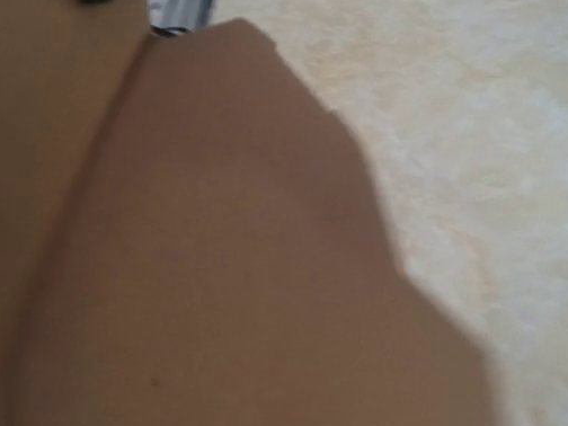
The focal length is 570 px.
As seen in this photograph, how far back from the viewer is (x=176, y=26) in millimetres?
698

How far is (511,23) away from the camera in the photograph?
0.455 meters

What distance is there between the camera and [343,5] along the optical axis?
22.59 inches

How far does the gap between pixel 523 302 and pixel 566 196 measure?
7.9 cm

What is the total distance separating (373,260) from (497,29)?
9.29 inches

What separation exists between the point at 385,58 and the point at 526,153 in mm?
172

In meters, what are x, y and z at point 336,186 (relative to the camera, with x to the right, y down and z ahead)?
(0.039, -0.020, 0.430)

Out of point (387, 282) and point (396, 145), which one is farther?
point (396, 145)

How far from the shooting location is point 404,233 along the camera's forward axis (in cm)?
38.0

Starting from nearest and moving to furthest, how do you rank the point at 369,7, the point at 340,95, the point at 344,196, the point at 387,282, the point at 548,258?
the point at 548,258 < the point at 387,282 < the point at 344,196 < the point at 340,95 < the point at 369,7

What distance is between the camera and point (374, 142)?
44.1 centimetres

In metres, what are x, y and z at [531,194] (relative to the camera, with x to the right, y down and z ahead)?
(0.160, -0.013, 0.355)

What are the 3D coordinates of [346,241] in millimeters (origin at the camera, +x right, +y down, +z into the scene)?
(43, 20, 397)

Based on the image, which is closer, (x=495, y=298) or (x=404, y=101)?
(x=495, y=298)

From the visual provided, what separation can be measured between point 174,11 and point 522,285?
58.1 cm

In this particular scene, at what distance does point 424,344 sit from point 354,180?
0.144 m

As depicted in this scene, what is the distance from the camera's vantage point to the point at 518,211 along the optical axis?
0.352 meters

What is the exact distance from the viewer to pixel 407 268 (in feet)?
1.193

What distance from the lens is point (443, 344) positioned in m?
0.324

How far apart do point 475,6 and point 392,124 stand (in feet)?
0.498

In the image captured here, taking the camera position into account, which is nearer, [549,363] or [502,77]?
[549,363]

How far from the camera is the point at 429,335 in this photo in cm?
33.0

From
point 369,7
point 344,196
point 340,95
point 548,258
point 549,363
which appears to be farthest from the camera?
point 369,7
